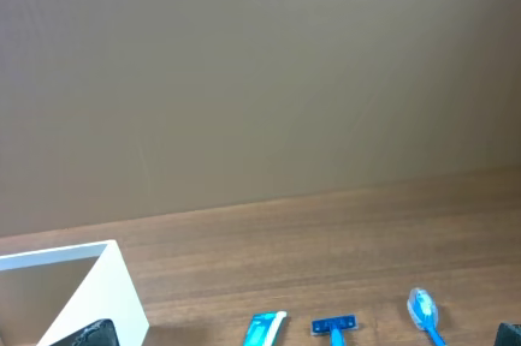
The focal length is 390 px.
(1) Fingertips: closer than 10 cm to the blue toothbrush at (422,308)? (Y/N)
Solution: N
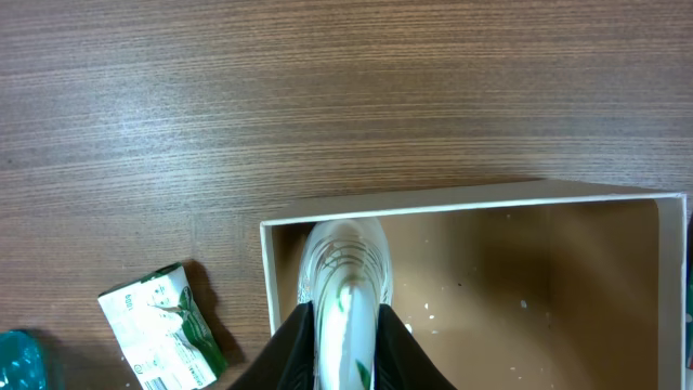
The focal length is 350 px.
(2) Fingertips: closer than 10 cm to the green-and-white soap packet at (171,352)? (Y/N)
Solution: N
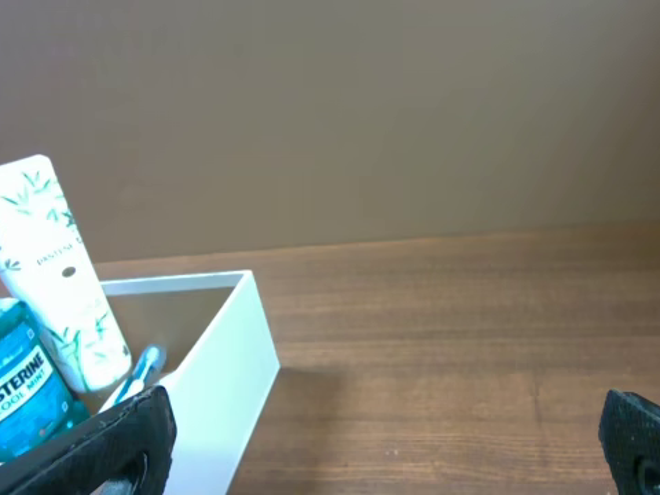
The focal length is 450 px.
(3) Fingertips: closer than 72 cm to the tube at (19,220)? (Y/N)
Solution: Y
